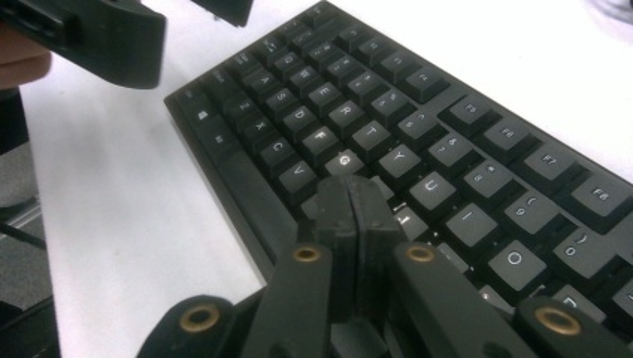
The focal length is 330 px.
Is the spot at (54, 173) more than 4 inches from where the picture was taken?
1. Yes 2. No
1. Yes
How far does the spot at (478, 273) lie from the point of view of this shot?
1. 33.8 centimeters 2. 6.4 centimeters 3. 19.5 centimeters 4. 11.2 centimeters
4. 11.2 centimeters
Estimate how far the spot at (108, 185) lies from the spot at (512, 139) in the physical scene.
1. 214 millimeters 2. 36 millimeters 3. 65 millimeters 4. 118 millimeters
1. 214 millimeters
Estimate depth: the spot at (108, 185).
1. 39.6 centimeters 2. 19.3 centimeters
2. 19.3 centimeters
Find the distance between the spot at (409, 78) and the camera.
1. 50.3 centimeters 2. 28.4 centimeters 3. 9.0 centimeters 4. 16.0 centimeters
4. 16.0 centimeters
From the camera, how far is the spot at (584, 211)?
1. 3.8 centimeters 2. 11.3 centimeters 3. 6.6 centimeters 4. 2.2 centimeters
2. 11.3 centimeters
